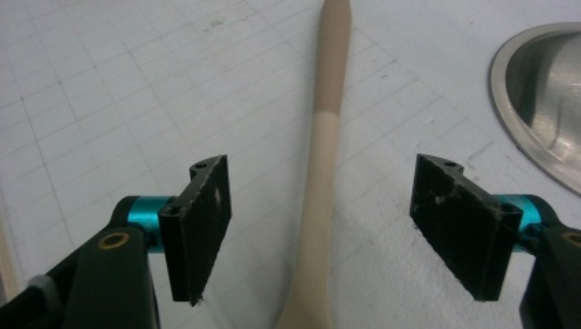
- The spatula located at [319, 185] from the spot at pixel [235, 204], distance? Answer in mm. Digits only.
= 45
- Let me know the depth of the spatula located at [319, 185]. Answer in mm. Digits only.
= 156
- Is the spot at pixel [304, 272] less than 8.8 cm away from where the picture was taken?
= Nope
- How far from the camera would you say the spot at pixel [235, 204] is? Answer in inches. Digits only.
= 6.0
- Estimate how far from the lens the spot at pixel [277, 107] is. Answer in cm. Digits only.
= 18.1
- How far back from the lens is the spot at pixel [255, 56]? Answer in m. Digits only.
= 0.202
